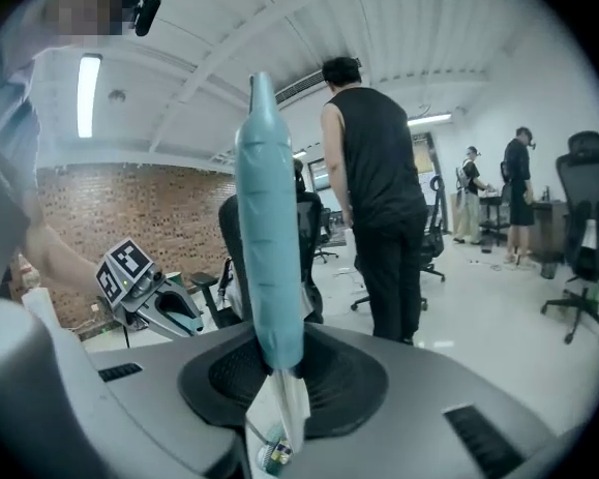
- Depth order question: does the point at (396, 159) come after the point at (196, 190) going away from the camera?
- No
- Let me know the depth of the point at (207, 260).
- The image puts the point at (207, 260) at a depth of 2.82 m.
- How do the point at (431, 243) and the point at (233, 142) compare, which is closer to the camera?
- When the point at (431, 243) and the point at (233, 142) are compared by distance to the camera, the closer is the point at (431, 243).
- Who is nearer to the camera, the point at (280, 219) or the point at (398, 227)?
- Between the point at (280, 219) and the point at (398, 227), the one closer to the camera is the point at (280, 219).
